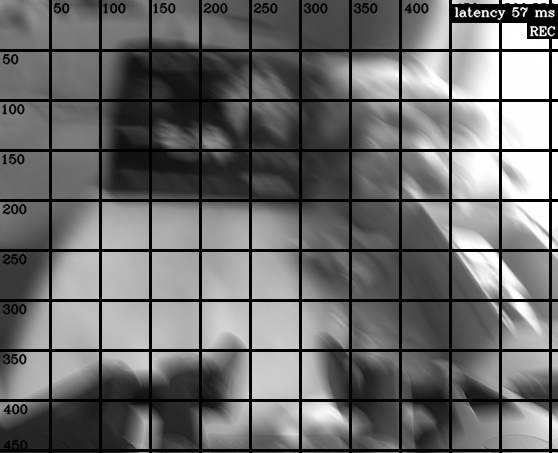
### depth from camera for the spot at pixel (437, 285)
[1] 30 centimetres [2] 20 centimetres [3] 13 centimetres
1

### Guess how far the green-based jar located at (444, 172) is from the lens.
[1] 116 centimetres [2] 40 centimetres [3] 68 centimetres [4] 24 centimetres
2

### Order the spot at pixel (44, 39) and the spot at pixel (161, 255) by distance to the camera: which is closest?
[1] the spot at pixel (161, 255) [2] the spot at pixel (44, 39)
1

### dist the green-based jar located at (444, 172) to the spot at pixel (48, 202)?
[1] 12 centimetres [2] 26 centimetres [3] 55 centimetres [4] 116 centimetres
3

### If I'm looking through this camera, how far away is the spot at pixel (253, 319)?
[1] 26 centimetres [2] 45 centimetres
1

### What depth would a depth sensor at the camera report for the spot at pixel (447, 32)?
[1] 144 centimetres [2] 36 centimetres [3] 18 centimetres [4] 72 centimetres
4

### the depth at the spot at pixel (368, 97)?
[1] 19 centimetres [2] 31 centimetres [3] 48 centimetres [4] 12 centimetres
3

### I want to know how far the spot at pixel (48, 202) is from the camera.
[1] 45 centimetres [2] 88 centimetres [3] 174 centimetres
1

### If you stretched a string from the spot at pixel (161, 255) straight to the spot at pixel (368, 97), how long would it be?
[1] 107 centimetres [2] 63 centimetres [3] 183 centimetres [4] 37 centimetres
4

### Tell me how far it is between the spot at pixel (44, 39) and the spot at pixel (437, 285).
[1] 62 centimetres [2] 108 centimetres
2

